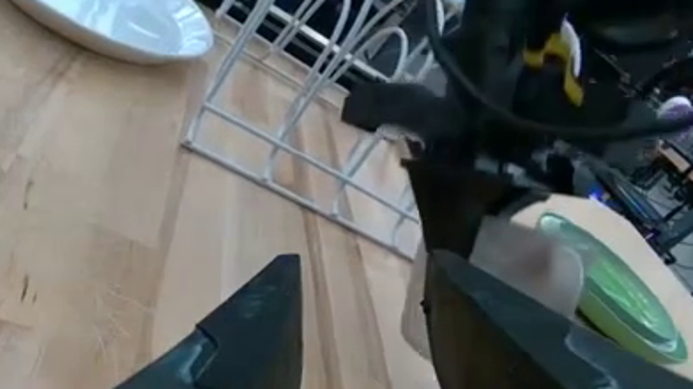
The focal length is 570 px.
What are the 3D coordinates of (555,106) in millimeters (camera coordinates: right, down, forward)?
(108, -46, 303)

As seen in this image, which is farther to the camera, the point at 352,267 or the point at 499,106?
the point at 352,267

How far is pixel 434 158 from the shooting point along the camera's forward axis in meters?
0.315

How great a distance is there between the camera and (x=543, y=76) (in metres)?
0.311

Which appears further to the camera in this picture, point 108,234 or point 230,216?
point 230,216

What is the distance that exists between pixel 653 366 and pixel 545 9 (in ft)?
0.939

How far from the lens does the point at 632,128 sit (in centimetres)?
28.3

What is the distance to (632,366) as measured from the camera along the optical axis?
0.064 meters

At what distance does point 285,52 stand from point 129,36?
289 mm

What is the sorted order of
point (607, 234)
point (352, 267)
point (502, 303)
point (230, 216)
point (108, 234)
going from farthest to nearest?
point (607, 234)
point (352, 267)
point (230, 216)
point (108, 234)
point (502, 303)

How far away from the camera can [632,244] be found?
1.261 metres

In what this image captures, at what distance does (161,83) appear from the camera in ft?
1.620

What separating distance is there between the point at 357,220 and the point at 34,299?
0.318 meters

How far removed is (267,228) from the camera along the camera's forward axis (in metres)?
0.431

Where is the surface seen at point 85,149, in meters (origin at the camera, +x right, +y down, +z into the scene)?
(-0.173, -0.030, 0.365)

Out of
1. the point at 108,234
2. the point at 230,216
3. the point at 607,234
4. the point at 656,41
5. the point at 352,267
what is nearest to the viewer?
the point at 656,41

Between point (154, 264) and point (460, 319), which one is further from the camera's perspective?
point (154, 264)

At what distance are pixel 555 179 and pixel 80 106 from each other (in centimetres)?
32.7

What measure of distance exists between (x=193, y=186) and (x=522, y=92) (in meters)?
0.233

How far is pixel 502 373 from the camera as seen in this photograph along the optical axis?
0.073 metres

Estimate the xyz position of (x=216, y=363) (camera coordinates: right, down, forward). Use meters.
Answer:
(-0.015, 0.019, 0.064)

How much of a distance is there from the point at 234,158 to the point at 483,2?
24.3cm

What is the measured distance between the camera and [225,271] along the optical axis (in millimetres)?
364
